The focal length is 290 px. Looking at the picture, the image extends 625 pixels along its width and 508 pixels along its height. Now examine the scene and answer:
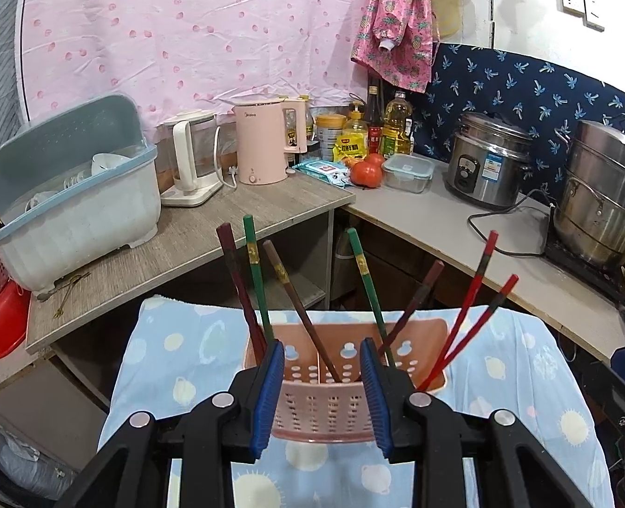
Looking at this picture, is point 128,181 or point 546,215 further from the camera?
point 546,215

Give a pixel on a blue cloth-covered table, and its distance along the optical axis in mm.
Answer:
[191, 355], 367 mm

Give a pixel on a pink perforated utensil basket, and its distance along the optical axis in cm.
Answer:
(328, 406), 23.1 cm

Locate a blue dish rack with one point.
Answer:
(75,192)

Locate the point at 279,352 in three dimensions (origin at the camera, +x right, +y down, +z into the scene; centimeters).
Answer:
(-1.3, 4.0, 11.0)

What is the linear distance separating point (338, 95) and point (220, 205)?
0.699 metres

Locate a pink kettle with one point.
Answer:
(260, 141)

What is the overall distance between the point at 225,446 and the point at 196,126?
0.708 metres

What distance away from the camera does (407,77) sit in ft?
3.084

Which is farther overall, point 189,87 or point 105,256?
point 189,87

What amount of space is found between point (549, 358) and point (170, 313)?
2.076 ft

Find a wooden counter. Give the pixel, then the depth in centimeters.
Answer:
[191,243], 53.1 centimeters

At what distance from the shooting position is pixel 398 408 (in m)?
0.073

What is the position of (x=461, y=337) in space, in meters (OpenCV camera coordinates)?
(0.226, 0.124, 0.380)

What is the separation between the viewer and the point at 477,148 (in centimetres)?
65.7

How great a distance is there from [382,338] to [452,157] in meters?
0.726

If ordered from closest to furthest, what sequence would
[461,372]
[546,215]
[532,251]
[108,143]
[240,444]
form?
[240,444], [461,372], [108,143], [532,251], [546,215]

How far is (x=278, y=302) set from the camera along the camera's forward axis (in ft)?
2.894

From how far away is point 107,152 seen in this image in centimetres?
52.9

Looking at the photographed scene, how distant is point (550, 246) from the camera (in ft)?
1.663

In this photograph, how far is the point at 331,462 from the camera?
262 millimetres

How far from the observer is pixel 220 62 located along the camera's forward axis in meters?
0.662
